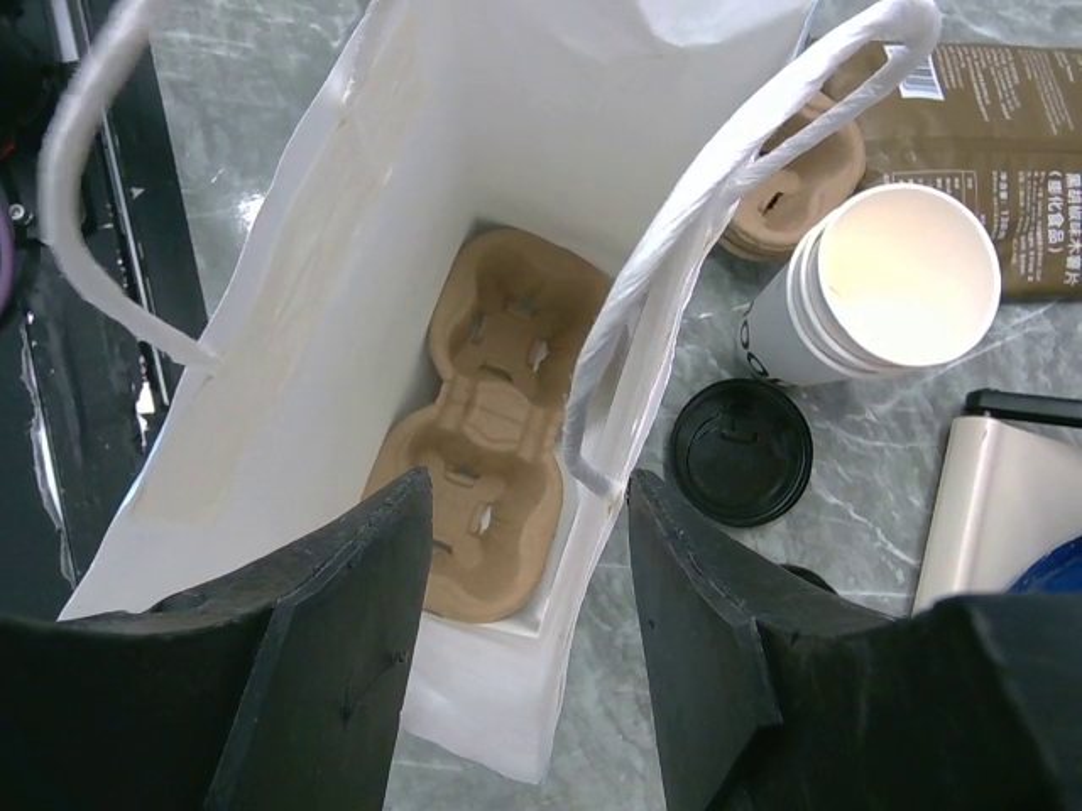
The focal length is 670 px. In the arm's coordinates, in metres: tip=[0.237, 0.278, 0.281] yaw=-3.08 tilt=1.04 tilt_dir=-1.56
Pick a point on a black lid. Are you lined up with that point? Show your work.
Black lid: pixel (741, 438)
Going straight down, the gripper lands at: (515, 500)
Offset right in the picture: about 0.144 m
Offset up in the picture: about 0.041 m
Picture right, in the arm's axes = (cos(yaw), sin(yaw)) = (cos(-3.08), sin(-3.08)) = (-0.998, -0.062)
Picture up, in the arm's axes = (-sin(yaw), cos(yaw)) = (0.062, -0.998)
Move = offset right * picture right + offset up * picture up = 0.144 * (-0.998, -0.062) + 0.041 * (0.062, -0.998) = (-0.141, -0.050) m
New position = tip + move = (0.237, 0.278) + (-0.141, -0.050) = (0.096, 0.228) m
Length of the move = sqrt((-0.141)^2 + (-0.050)^2) = 0.150 m
Lined up (within 0.02 m)? 0.150 >= 0.02, so no
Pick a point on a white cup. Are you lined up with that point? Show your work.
White cup: pixel (885, 291)
Going straight down, the gripper lands at: (515, 500)
Offset right in the picture: about 0.168 m
Offset up in the picture: about 0.095 m
Picture right, in the arm's axes = (cos(yaw), sin(yaw)) = (cos(-3.08), sin(-3.08)) = (-0.998, -0.062)
Picture up, in the arm's axes = (-sin(yaw), cos(yaw)) = (0.062, -0.998)
Move = offset right * picture right + offset up * picture up = 0.168 * (-0.998, -0.062) + 0.095 * (0.062, -0.998) = (-0.162, -0.105) m
New position = tip + move = (0.237, 0.278) + (-0.162, -0.105) = (0.075, 0.173) m
Length of the move = sqrt((-0.162)^2 + (-0.105)^2) = 0.193 m
Lined up (within 0.02 m)? 0.193 >= 0.02, so no
